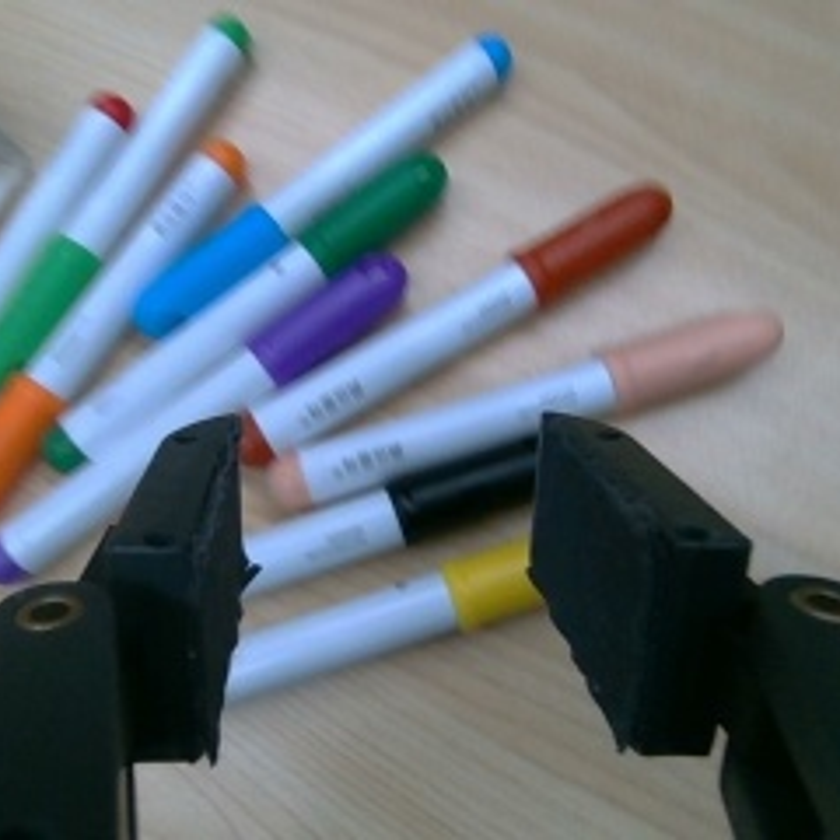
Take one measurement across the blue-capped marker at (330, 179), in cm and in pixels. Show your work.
Physical size ≈ 13.7 cm
Edge pixels: (136, 325), (509, 46)
Size in the image = √((509 − 136)² + (325 − 46)²) = 466 px
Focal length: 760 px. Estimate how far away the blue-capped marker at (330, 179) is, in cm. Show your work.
Depth = focal length × physical size / size in the image = 760 × 13.7 / 466 = 22.3 cm
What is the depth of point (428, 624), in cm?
18.1
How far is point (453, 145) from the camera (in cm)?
22.9
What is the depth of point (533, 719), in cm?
18.4
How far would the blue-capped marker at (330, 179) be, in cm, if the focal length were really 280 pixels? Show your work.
Depth = focal length × physical size / size in the image = 280 × 13.7 / 466 = 8.2 cm
